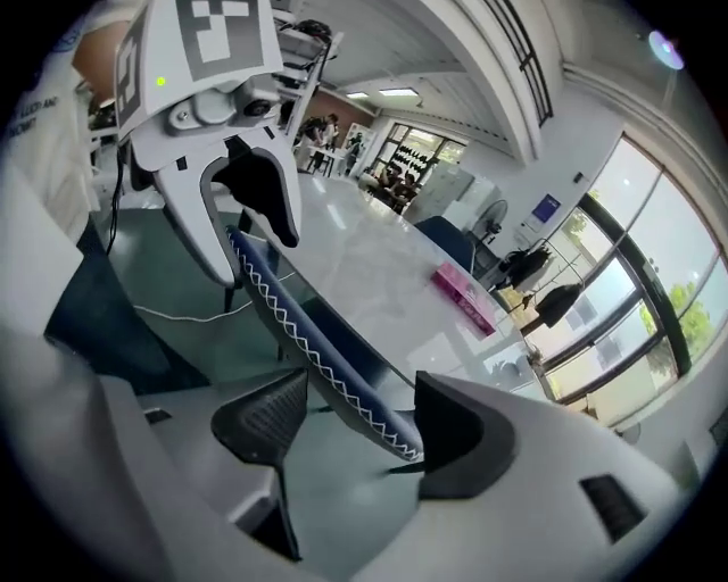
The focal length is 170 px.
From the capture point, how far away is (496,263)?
2.65 m

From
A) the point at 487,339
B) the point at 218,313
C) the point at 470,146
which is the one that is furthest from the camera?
the point at 470,146

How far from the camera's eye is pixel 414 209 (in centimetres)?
368.8

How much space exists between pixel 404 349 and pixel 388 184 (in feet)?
14.81

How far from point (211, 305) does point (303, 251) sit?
92.7cm

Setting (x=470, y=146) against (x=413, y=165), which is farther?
(x=413, y=165)

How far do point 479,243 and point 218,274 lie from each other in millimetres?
3078

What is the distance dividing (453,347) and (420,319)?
3.70 inches

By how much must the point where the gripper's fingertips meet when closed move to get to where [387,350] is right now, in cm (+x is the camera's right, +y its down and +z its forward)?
(4.3, 3.8, 13.9)

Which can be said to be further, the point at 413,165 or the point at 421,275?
the point at 413,165

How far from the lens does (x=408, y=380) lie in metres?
0.23

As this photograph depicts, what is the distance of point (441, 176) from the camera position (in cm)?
306.3

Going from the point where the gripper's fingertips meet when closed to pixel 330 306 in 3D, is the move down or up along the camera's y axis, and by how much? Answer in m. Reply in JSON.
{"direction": "up", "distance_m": 0.028}

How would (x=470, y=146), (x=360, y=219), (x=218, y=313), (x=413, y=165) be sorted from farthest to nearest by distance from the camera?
(x=413, y=165) → (x=470, y=146) → (x=218, y=313) → (x=360, y=219)

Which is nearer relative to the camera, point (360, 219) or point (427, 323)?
point (427, 323)

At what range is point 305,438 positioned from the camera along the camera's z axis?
634 millimetres

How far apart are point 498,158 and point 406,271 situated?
4.09 metres

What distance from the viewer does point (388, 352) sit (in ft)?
0.80

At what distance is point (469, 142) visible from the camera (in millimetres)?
2765

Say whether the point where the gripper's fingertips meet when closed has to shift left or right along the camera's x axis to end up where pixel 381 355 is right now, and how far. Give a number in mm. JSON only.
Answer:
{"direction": "right", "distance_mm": 33}

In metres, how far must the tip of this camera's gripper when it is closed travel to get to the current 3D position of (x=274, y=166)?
0.18

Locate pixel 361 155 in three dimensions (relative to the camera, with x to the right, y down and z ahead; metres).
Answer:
(-0.078, -4.975, 5.420)

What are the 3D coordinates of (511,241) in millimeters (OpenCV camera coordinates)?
(2642, -857, 2458)

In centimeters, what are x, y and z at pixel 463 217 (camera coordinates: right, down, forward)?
(184.2, -132.2, 277.0)

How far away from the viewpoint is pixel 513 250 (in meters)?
2.44

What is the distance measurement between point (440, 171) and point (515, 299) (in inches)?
119.10

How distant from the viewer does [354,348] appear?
0.25 metres
